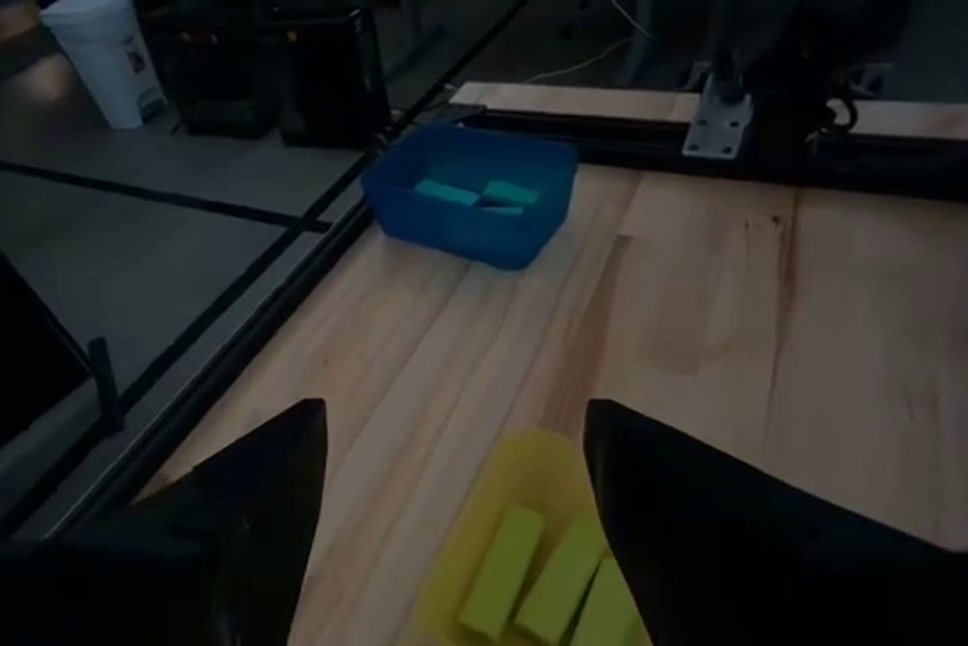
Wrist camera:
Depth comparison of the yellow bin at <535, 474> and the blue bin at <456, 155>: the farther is the blue bin.
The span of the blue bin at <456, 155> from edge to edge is 7.7 in.
